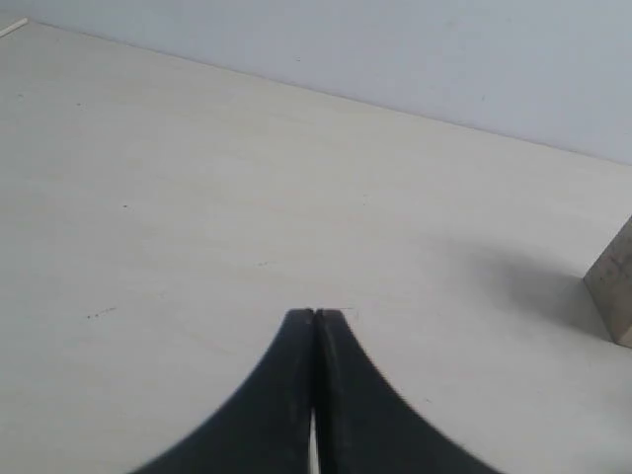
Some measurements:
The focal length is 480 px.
camera-to-spot at pixel (233, 326) distance: 33.1 centimetres.
camera-to-spot at pixel (101, 125) distance: 49.2 centimetres.
camera-to-spot at pixel (281, 212) distance: 44.3 centimetres.
camera-to-spot at pixel (161, 259) distance: 36.6 centimetres.
camera-to-spot at pixel (509, 23) distance: 60.2 centimetres.
camera-to-spot at pixel (341, 291) distance: 38.0 centimetres.
